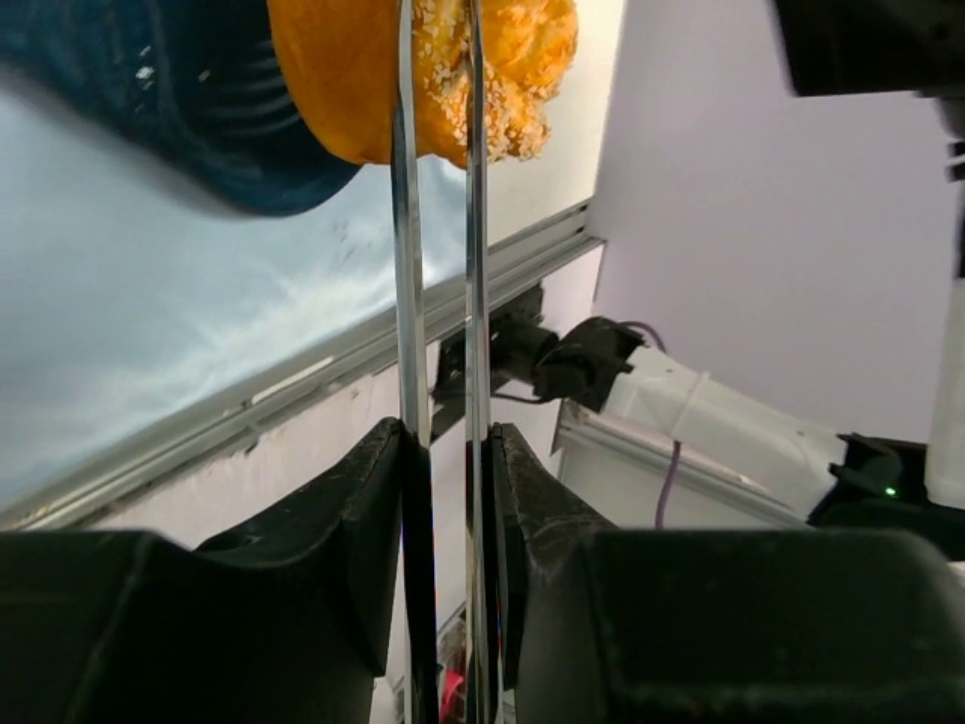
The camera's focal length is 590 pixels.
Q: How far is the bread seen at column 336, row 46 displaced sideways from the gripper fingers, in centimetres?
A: 4.4 left
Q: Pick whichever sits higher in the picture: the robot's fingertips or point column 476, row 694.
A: the robot's fingertips
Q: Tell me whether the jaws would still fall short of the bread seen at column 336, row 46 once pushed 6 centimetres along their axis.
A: yes
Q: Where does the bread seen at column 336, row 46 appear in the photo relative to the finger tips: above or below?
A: above
